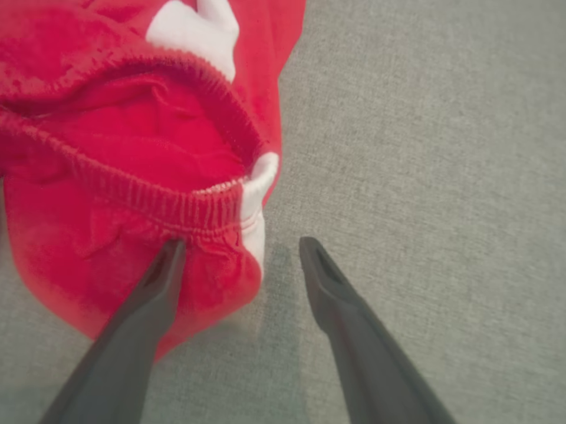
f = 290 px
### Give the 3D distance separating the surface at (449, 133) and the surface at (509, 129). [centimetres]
The distance of the surface at (449, 133) from the surface at (509, 129) is about 4.0 cm.

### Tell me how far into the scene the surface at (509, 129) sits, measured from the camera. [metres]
Along the camera's viewing axis, the surface at (509, 129) is 0.169 m out.

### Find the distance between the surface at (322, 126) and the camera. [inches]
The surface at (322, 126) is at a depth of 5.4 in.

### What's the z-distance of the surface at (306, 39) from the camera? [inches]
In this image, the depth of the surface at (306, 39) is roughly 5.8 in.

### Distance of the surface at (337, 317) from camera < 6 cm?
No

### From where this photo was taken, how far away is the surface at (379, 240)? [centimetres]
The z-distance from the camera to the surface at (379, 240) is 13.1 cm.

